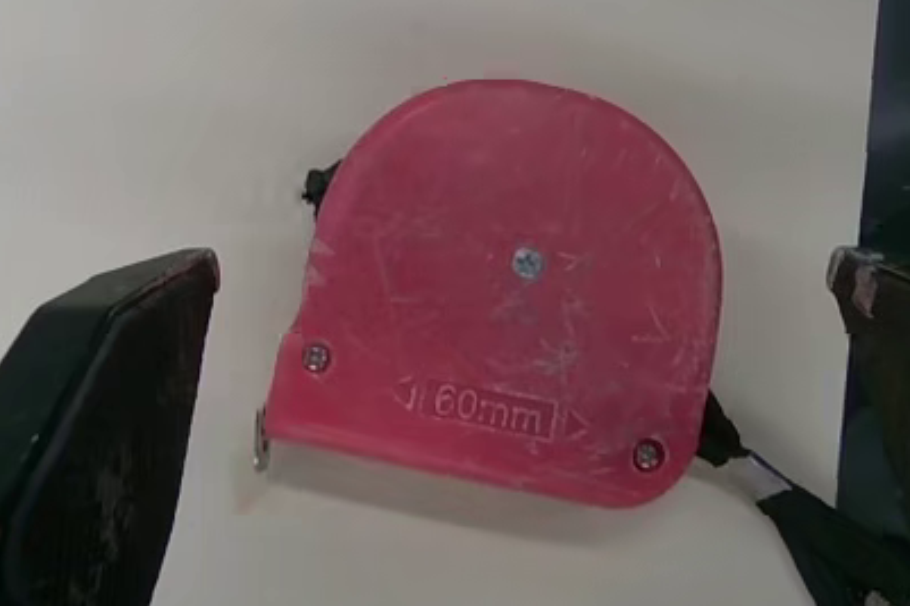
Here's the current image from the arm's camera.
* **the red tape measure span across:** 5.8 centimeters
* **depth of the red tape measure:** 12.4 centimeters
